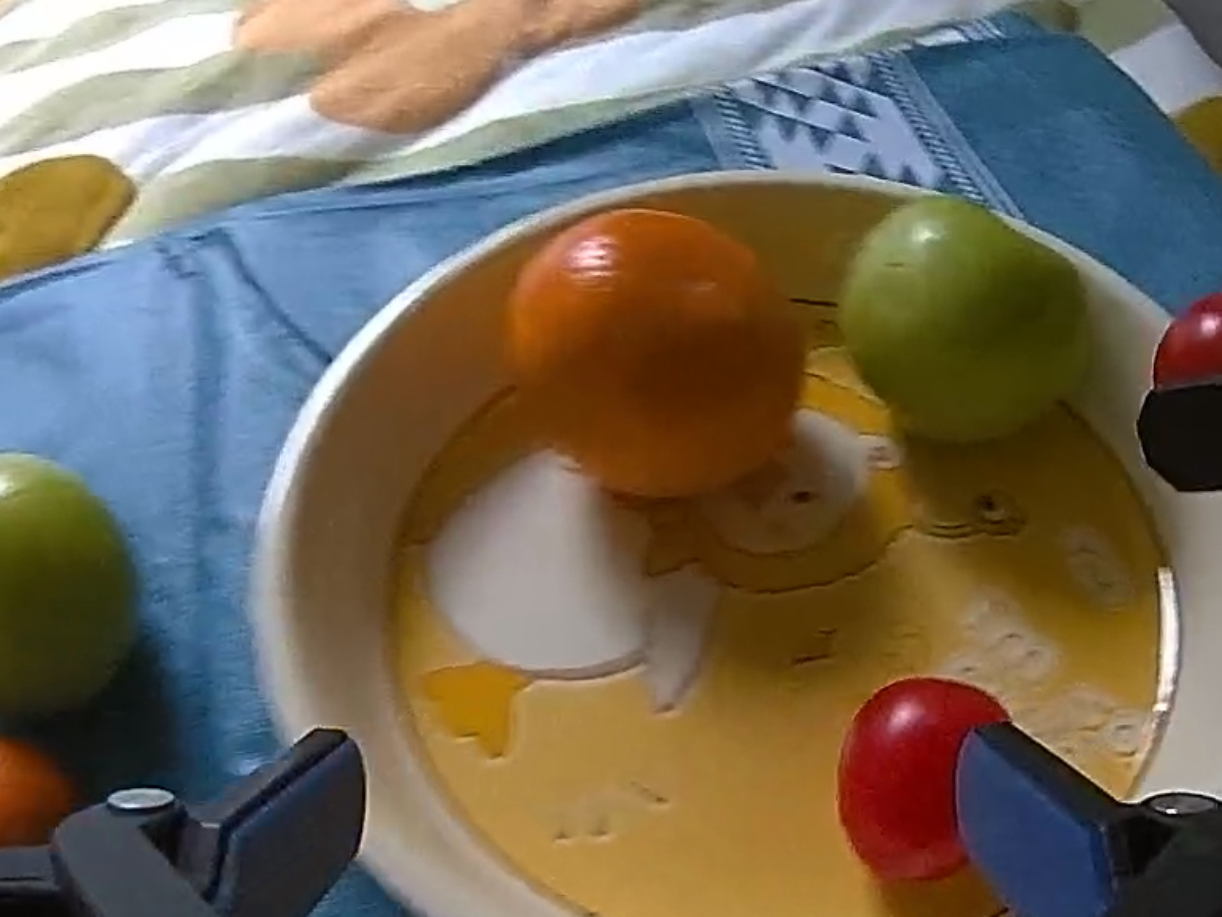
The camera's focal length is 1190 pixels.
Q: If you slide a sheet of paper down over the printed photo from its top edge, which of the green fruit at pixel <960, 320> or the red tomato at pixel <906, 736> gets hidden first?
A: the green fruit
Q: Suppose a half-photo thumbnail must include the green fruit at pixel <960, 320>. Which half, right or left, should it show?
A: right
